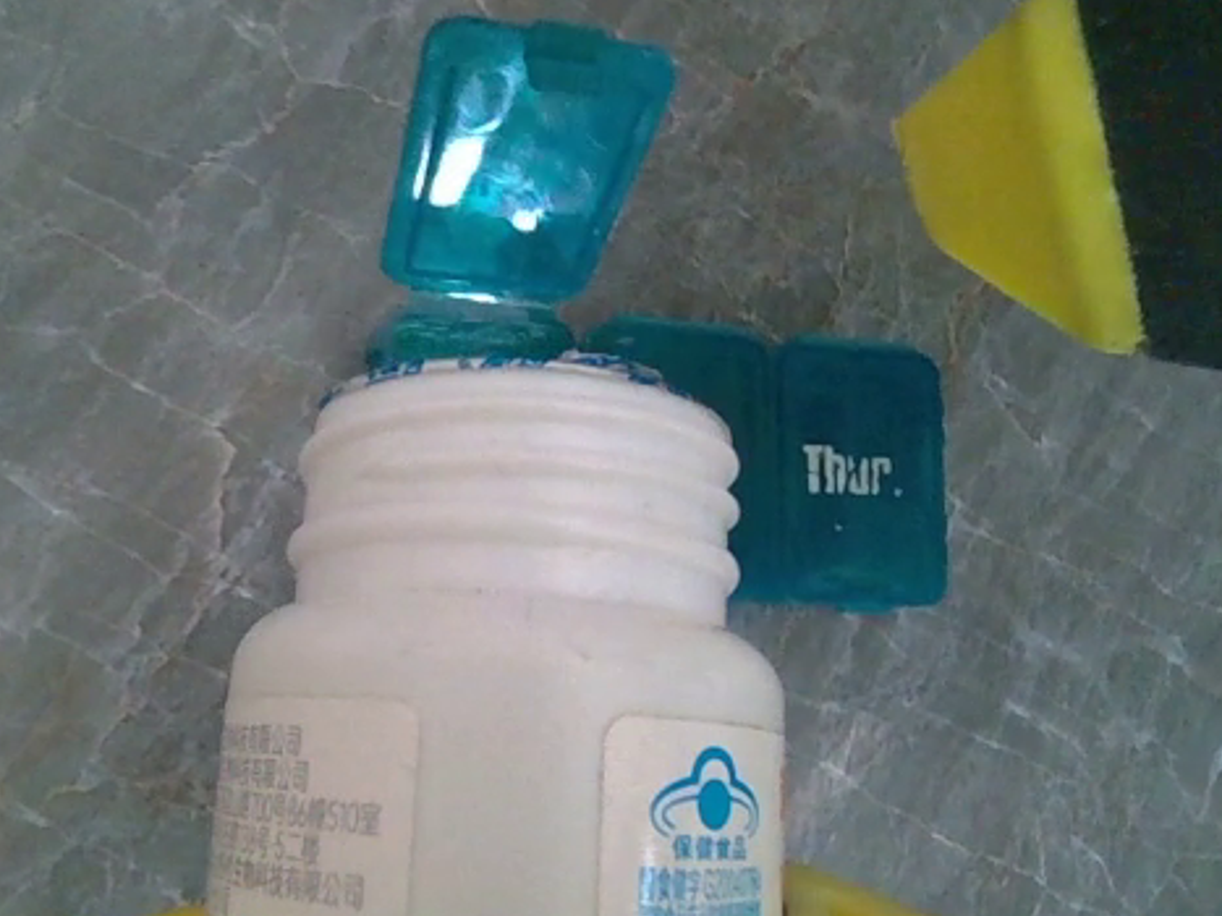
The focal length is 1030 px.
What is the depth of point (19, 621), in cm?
14.4
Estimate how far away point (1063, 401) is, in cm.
18.7
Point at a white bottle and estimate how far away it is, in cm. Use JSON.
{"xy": [495, 872], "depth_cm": 6.2}
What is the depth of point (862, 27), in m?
0.185
